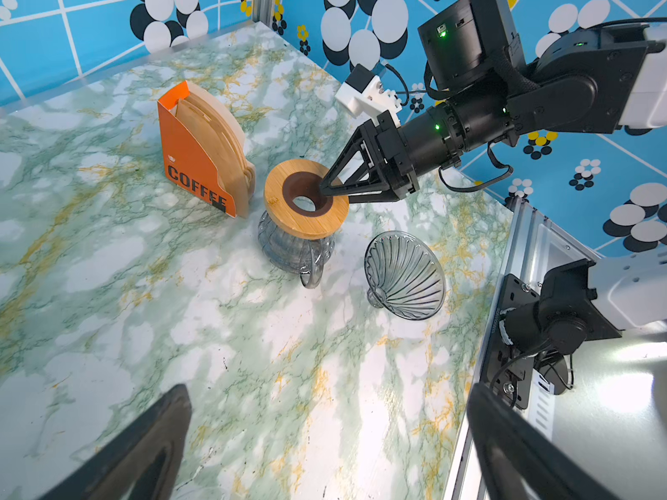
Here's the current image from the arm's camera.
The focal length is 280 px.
[request] Seen from the camera, would moving leftward make the gripper's sideways miss of the orange box marked COFFEE seen at (198, 157) worse?
[reply] No.
[request] Trimming one side off the image so that the orange box marked COFFEE seen at (198, 157) is cut out, which side goes, the right or left?
[reply] Left.
